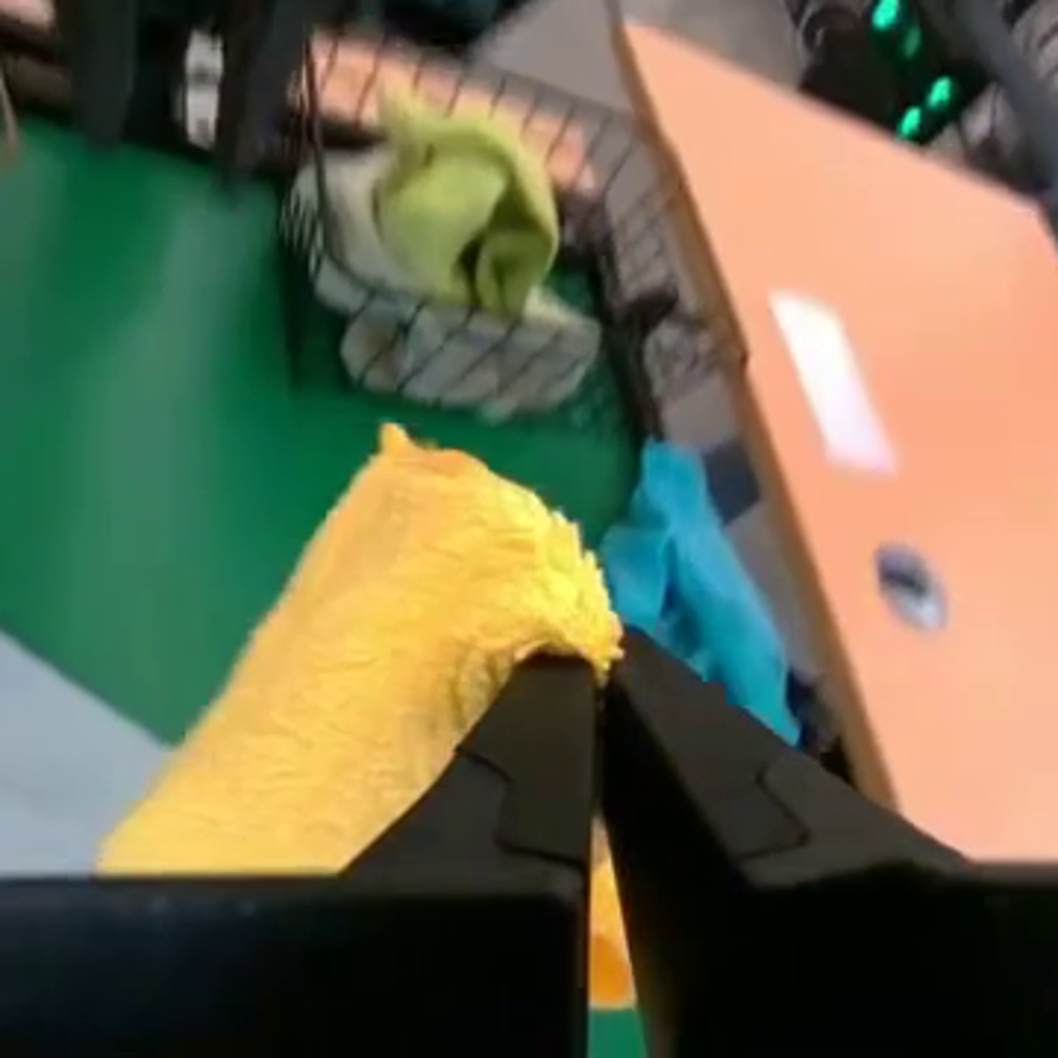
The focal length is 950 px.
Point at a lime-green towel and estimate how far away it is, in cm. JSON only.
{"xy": [462, 207], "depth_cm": 49.7}
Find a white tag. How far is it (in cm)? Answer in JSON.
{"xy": [859, 451], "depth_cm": 80.5}
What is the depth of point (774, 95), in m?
1.107
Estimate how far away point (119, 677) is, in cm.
44.0
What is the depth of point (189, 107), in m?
0.623
